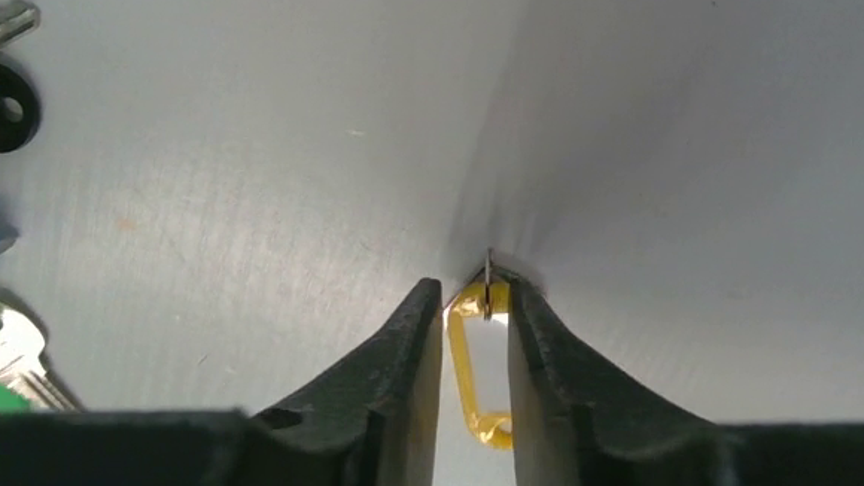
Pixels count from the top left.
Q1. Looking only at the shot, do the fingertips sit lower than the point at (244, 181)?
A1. yes

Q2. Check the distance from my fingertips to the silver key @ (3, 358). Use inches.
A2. 5.2

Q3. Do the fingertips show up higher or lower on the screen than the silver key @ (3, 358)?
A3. higher

